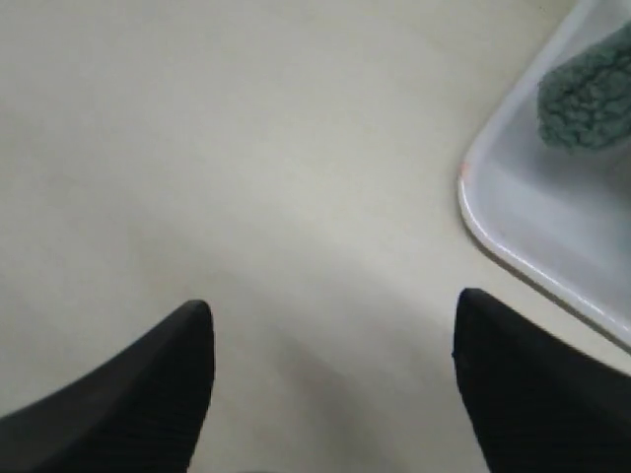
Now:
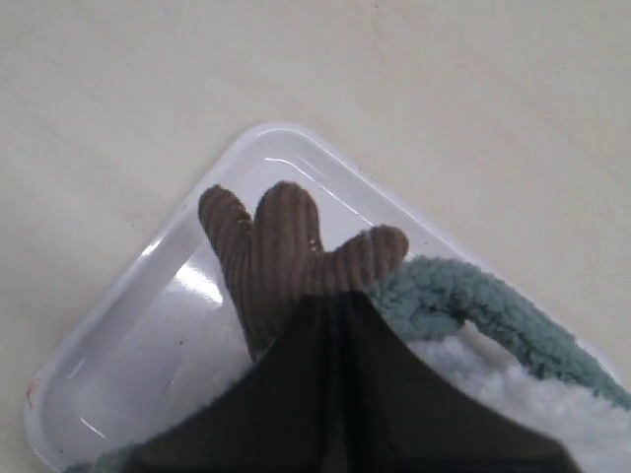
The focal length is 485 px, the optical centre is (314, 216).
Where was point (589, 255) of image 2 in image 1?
out of view
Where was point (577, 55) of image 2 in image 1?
out of view
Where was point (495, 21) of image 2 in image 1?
out of view
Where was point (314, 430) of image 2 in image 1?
on the gripper
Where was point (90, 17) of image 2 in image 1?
out of view
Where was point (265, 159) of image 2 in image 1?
out of view
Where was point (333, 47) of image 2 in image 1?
out of view
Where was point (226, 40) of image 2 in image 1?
out of view
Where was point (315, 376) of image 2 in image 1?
on the gripper
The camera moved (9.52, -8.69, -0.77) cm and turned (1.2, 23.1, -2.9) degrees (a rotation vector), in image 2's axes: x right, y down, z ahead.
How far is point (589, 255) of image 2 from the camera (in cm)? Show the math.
Same point in image 1: out of view, so can't triangulate
Depth by eye: about 30.0 cm
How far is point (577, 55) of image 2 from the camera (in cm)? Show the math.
Same point in image 1: out of view, so can't triangulate
Depth by eye: about 33.0 cm
